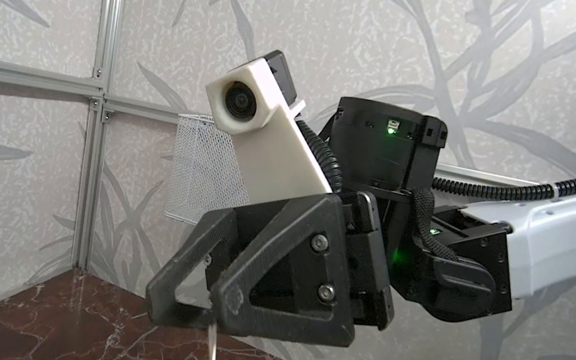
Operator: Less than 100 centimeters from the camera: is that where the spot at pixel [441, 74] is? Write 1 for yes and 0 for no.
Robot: 1
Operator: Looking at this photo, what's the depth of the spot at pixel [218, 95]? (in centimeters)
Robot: I'd estimate 20.7 centimeters.
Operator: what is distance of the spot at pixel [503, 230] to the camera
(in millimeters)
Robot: Looks like 294 millimeters.
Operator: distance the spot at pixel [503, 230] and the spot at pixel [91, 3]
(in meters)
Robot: approx 0.787 meters
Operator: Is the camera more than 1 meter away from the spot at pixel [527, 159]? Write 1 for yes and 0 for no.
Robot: 0
